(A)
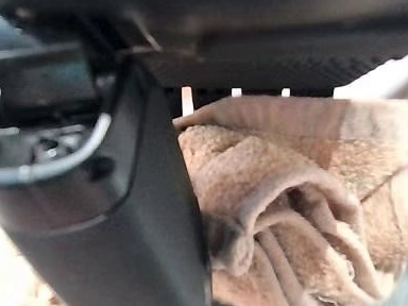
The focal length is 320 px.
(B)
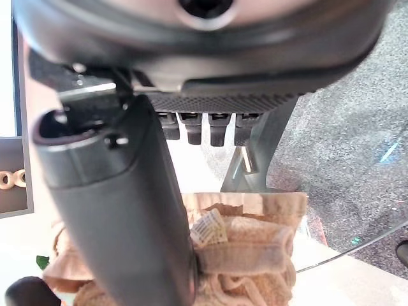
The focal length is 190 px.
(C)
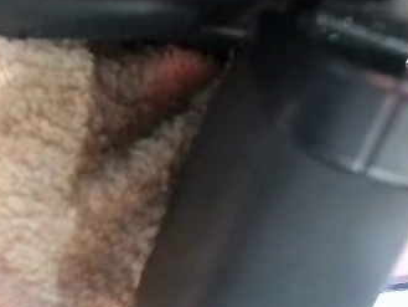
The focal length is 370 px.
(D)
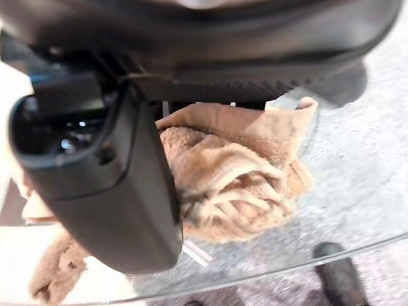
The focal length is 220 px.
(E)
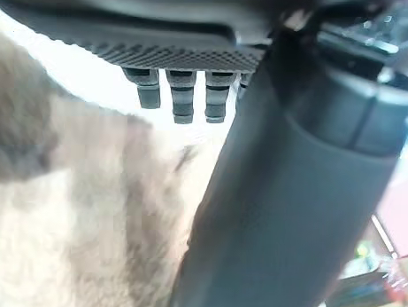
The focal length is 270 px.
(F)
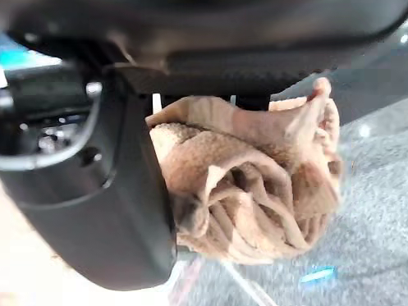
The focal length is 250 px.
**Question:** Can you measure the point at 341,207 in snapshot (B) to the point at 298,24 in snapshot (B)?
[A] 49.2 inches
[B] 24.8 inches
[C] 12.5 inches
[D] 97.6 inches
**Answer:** B

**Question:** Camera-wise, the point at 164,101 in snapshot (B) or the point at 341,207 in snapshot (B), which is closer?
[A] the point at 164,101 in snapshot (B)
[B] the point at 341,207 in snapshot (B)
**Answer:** A

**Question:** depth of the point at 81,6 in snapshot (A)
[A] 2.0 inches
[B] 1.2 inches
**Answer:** A

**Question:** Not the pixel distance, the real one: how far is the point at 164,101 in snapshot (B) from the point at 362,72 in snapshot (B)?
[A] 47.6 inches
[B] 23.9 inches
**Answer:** B

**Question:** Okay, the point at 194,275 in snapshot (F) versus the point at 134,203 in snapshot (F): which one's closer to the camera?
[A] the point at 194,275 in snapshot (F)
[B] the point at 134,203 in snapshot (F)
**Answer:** B

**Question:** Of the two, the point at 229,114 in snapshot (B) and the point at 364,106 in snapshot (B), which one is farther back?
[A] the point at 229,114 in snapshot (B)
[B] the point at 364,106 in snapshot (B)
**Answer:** B

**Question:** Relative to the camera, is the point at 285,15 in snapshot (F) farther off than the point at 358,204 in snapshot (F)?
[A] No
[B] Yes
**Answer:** A

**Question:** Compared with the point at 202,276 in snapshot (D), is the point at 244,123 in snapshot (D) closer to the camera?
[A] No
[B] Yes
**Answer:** B

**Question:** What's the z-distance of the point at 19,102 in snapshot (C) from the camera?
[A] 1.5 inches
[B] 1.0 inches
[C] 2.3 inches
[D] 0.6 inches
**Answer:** C

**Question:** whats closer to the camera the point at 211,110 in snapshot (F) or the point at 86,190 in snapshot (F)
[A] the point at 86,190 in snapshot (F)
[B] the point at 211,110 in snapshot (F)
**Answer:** A

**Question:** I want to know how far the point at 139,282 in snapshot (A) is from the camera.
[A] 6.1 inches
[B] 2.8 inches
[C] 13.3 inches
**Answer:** B

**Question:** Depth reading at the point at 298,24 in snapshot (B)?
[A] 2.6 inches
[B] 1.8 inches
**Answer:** B

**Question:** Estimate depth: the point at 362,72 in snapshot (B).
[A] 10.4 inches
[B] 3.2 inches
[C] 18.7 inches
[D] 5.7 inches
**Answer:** C

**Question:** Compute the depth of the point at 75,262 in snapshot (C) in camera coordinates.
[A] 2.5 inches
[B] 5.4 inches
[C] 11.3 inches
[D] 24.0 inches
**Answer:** A

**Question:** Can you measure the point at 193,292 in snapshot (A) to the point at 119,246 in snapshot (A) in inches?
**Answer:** 1.1 inches

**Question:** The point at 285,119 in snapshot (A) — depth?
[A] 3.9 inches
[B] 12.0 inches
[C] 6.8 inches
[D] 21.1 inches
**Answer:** A

